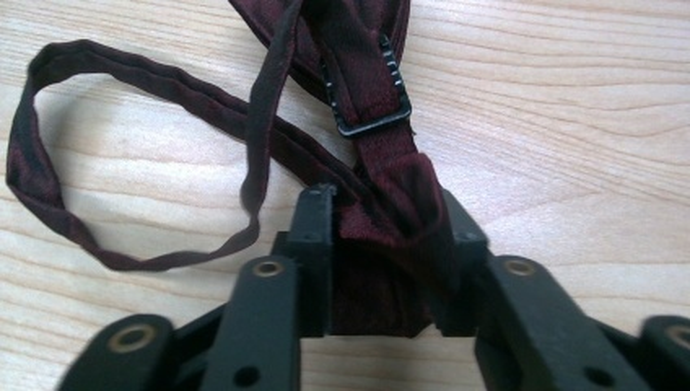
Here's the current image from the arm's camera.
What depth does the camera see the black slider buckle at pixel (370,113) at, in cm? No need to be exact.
Approximately 9 cm
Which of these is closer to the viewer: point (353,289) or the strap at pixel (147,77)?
Point (353,289)
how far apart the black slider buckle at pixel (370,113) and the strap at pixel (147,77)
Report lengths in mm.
Approximately 82 mm
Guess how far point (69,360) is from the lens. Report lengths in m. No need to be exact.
Approximately 0.11 m
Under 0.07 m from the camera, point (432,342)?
No
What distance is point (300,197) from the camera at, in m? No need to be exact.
Approximately 0.09 m
